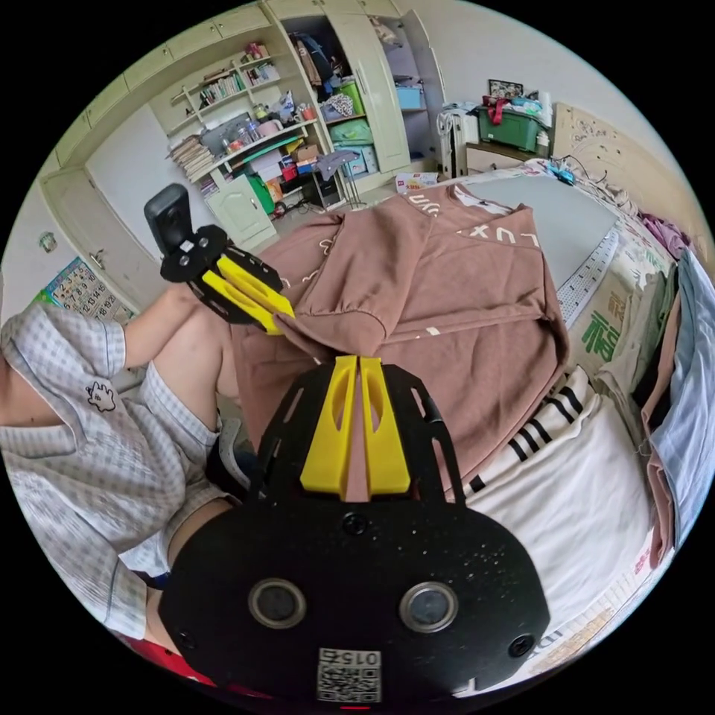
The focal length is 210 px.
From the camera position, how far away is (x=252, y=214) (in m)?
1.771

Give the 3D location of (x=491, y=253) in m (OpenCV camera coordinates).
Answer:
(0.265, -0.209, 0.329)

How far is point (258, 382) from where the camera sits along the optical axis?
1.023ft

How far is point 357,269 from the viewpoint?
0.344 metres

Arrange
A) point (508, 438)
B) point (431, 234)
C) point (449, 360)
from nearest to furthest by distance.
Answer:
point (508, 438) < point (449, 360) < point (431, 234)

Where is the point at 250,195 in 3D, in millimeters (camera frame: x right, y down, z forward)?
(-1095, -1707, 1607)

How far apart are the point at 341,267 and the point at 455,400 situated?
0.295 meters

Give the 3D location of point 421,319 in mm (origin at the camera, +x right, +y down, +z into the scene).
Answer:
(94, -57, 286)

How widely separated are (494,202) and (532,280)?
39.4cm

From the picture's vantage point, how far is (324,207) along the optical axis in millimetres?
1893

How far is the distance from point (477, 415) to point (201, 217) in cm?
312.9

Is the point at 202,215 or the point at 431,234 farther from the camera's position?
the point at 202,215

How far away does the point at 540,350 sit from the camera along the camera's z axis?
231 mm

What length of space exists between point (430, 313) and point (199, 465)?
679mm

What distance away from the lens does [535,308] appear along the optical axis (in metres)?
0.240

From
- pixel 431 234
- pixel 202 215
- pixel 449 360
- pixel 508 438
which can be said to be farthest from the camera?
pixel 202 215

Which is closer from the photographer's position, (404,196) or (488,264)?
(488,264)

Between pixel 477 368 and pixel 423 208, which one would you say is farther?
pixel 423 208

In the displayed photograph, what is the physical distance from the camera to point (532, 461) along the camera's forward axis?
0.167 metres

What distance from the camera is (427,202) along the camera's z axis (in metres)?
0.481

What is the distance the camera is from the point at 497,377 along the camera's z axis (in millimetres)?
235

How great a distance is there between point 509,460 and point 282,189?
3.031m

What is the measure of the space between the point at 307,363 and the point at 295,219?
2575mm
